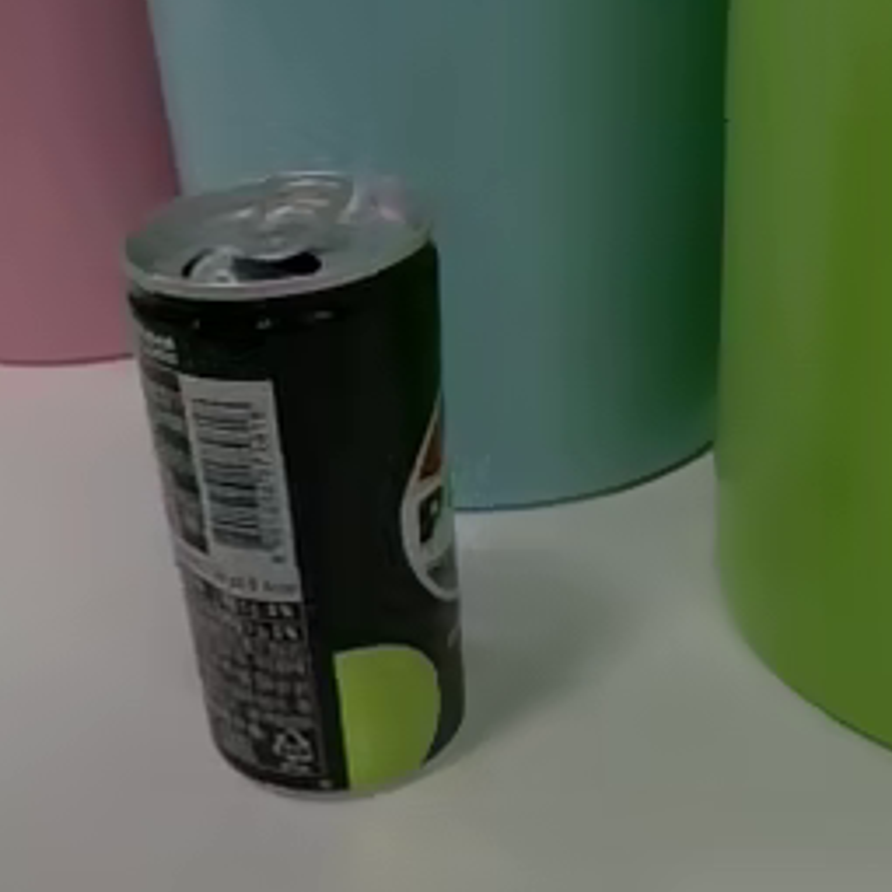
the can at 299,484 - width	0.05 m.
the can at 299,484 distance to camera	0.22 m.
